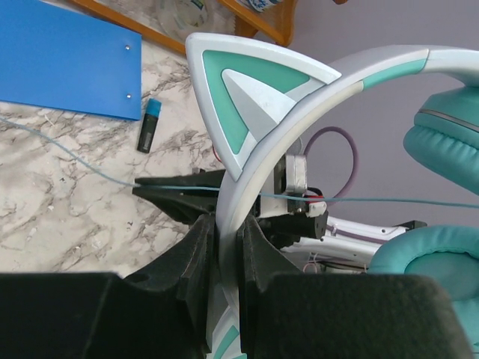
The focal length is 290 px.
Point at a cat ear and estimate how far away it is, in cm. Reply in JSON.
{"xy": [248, 81], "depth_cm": 10.6}
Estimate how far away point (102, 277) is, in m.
0.034
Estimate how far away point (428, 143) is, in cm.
12.9
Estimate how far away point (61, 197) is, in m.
0.463
